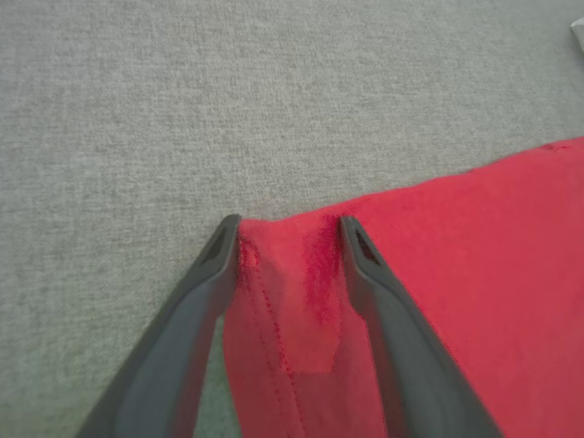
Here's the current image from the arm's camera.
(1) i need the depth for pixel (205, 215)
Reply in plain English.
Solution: Maybe 9.9 cm.
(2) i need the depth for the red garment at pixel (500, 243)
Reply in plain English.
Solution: Maybe 12.9 cm.
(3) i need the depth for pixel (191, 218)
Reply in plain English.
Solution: Maybe 9.8 cm.
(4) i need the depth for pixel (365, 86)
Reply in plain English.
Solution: Maybe 13.3 cm.
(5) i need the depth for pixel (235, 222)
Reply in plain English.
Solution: Maybe 9.6 cm.
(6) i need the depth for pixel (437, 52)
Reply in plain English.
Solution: Maybe 15.4 cm.
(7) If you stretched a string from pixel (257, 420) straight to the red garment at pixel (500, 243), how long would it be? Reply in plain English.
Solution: I get 11.9 cm.
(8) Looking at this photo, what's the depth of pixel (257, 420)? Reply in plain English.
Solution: About 8.9 cm from the camera.
